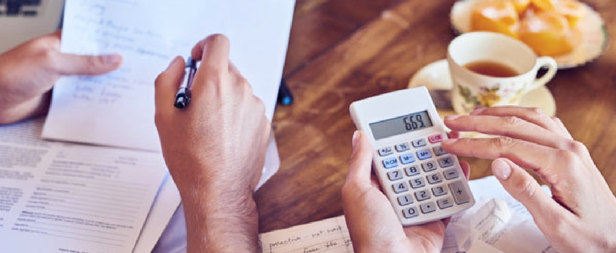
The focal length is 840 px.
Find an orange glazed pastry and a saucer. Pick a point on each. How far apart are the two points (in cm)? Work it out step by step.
Orange glazed pastry: at (548, 33), depth ≈ 84.5 cm
Saucer: at (445, 85), depth ≈ 84.5 cm
Gap in the image plane ≈ 11.5 cm
Depth gap = 84.5 − 84.5 = 0.0 cm
Total distance = √(gap in the image plane² + depth gap²) = √(11.5² + 0.0²) = 11.5 cm
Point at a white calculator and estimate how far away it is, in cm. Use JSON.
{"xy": [412, 156], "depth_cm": 70.5}
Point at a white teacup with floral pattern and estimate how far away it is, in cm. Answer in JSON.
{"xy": [492, 86], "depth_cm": 76.5}
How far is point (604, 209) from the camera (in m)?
0.647
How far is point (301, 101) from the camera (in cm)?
84.0
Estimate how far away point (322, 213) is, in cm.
73.7
